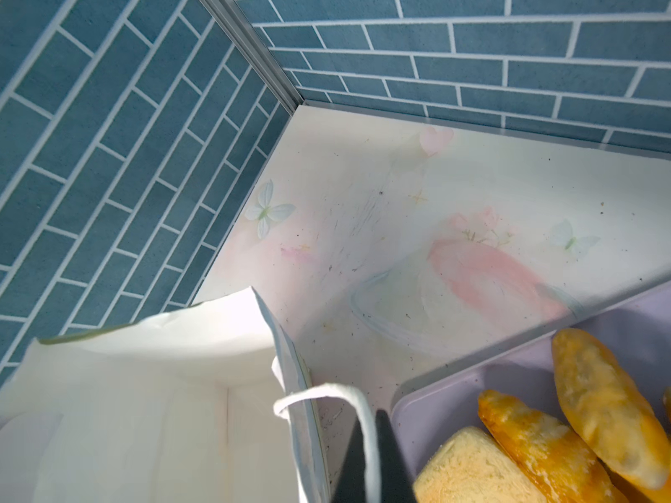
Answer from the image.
Is the spot at (472, 128) out past 20 cm from the camera? (yes/no) yes
What's the camera's distance to the spot at (609, 150)? Answer in centimeters. Just the number. 30.4
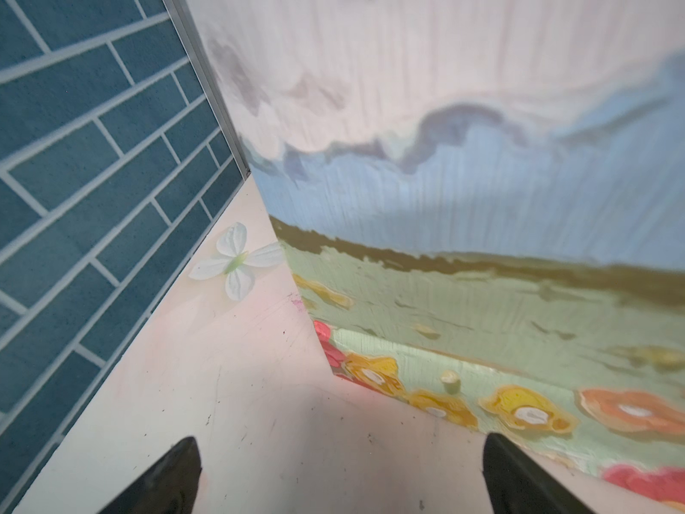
Is the spot at (458, 193) out past 4 cm from the camera? (yes/no) yes
What's the camera's distance to the spot at (284, 207)? Answer in centimeters. Just the number. 9.7
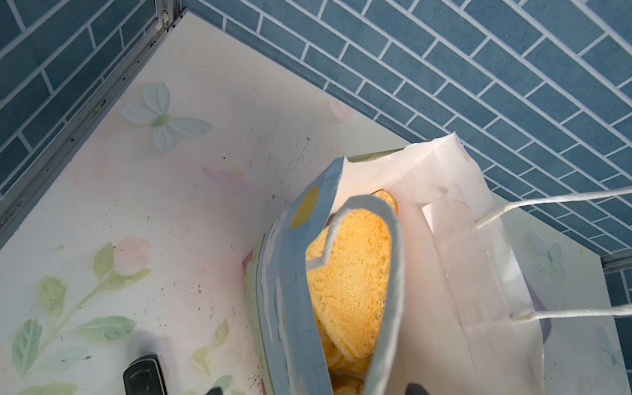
Is the spot at (467, 41) out past 27 cm from the camera? (yes/no) yes
What's the camera's distance to the spot at (574, 242)? Answer in centimeters. Just the number. 75.6
